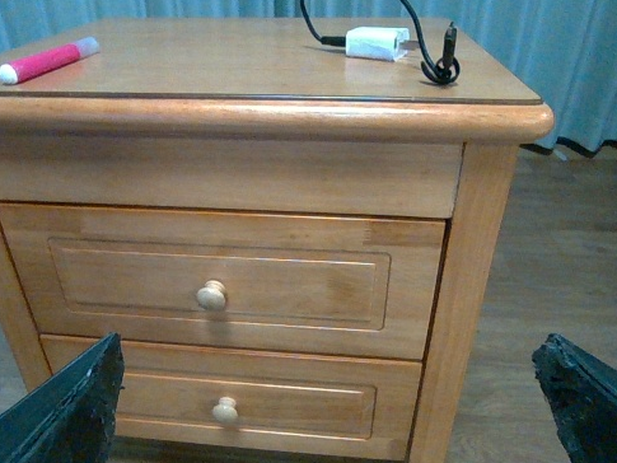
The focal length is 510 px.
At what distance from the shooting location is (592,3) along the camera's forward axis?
4.225 feet

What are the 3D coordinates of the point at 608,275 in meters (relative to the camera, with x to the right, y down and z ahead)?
(0.589, 0.087, 1.021)

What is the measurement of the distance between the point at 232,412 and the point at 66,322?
0.185 m

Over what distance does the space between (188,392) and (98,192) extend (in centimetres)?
23.1

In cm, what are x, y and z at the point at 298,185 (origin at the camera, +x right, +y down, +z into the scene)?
(-0.8, -3.5, 38.0)

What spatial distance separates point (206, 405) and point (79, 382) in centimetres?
46.9

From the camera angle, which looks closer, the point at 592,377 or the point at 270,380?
the point at 592,377

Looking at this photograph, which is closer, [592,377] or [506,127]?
[592,377]

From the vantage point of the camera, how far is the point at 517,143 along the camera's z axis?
0.346 metres

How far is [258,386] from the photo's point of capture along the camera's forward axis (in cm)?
49.8

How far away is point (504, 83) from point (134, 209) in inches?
11.76

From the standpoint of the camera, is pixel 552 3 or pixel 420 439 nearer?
pixel 420 439

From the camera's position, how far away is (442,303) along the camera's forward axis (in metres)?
0.428

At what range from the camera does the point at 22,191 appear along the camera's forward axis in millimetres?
403

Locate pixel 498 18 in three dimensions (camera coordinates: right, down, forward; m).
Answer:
(0.488, -0.551, 1.330)

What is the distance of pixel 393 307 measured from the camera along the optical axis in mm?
435

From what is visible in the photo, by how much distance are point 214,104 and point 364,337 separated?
24.2 cm

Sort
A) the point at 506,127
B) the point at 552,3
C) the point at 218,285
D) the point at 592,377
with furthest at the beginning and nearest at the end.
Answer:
the point at 552,3 > the point at 218,285 > the point at 506,127 > the point at 592,377

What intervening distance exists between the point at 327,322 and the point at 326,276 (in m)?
0.052

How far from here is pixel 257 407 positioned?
51.6 centimetres

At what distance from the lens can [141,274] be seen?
0.435m

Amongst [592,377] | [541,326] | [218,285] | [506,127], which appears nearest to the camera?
[592,377]

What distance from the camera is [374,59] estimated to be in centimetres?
44.5
